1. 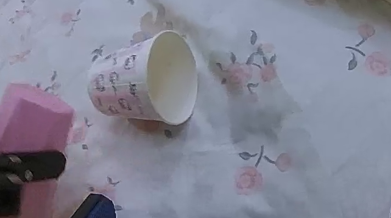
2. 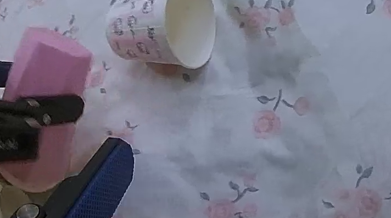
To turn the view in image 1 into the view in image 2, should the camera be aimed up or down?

down

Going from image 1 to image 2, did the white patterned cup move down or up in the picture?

up

